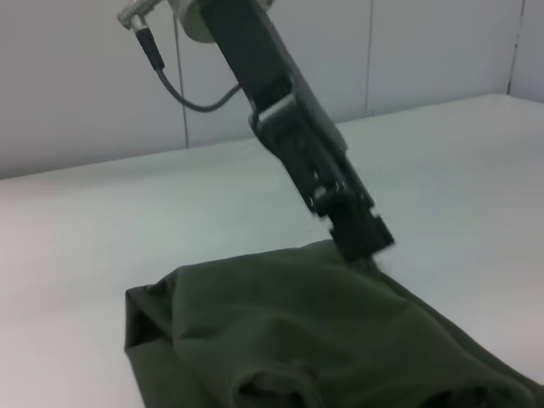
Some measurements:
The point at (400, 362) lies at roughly 39.6 centimetres from the camera.
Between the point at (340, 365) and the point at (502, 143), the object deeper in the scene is the point at (502, 143).
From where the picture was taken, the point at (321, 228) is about 61.3 centimetres away.
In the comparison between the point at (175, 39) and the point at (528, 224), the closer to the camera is the point at (528, 224).
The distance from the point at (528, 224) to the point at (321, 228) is 24.3 centimetres.
